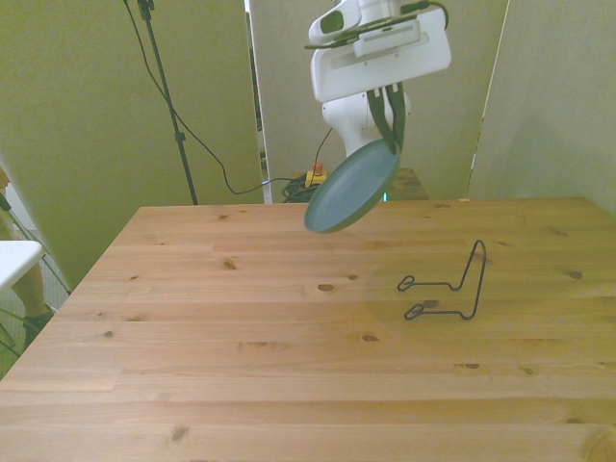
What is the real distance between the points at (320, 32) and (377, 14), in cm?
7.6
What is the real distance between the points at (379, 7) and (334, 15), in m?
0.06
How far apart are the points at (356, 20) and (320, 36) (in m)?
0.05
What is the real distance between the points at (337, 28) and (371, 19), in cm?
4.4
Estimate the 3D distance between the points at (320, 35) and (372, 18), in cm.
6.9
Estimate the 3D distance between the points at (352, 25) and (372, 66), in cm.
5.9
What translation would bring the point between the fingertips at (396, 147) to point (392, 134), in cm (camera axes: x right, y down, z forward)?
-1.0, -1.6, -1.7
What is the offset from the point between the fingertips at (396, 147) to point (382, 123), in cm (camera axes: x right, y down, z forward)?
-2.5, -3.1, -2.1
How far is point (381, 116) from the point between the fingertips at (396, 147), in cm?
5.4
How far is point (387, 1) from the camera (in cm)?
48.3
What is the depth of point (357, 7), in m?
0.48
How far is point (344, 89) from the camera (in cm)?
53.1
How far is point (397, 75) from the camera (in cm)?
53.2
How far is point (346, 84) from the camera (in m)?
0.53
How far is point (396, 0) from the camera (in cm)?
48.9
